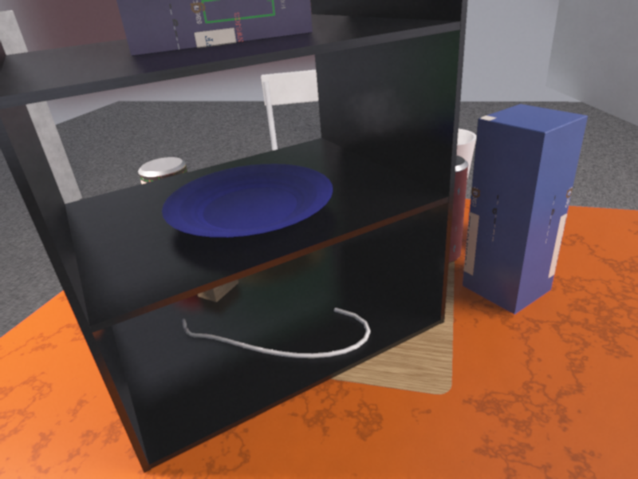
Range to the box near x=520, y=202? I'd estimate 17.6 in.
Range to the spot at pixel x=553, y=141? I'd estimate 16.3 in.
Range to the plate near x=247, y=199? I'd estimate 17.5 in.
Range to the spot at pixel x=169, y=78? I'd estimate 10.4 in.
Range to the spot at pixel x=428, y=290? I'd estimate 19.7 in.
